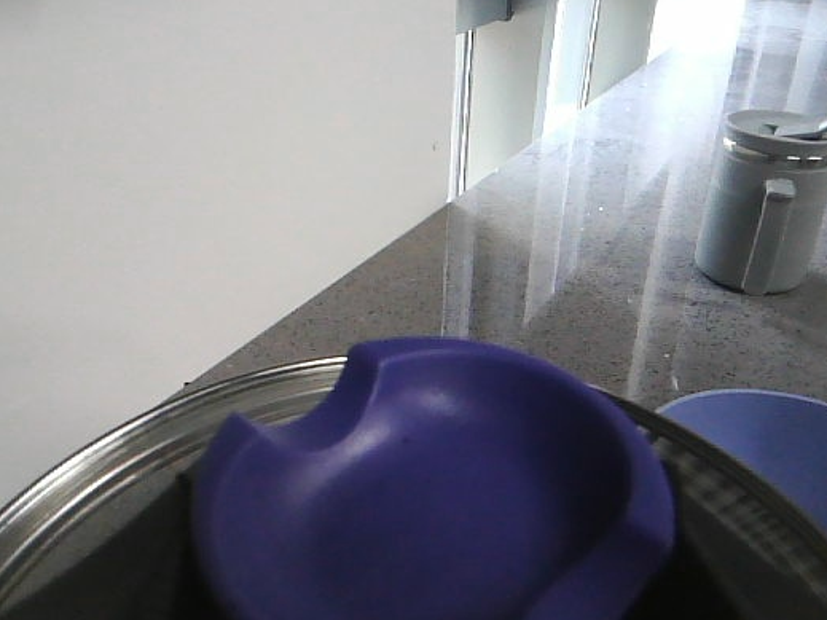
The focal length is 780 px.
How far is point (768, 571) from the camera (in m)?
0.084
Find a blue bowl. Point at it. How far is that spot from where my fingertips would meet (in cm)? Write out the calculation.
Where the fingertips would meet: pixel (428, 508), depth ~ 11.6 cm
Blue bowl: pixel (446, 533), depth ~ 10.4 cm
Forward = object depth - fingertip depth = 10.4 - 11.6 = -1.2 cm
Right of the fingertips ~ 0.3 cm
Down from the fingertips ~ 0.0 cm
Straight-line distance = sqrt(forward**2 + right**2 + down**2) = sqrt((-1.2)**2 + 0.3**2 + 0.0**2) = 1.2 cm
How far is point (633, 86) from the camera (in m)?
1.110
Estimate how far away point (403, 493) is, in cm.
10.7
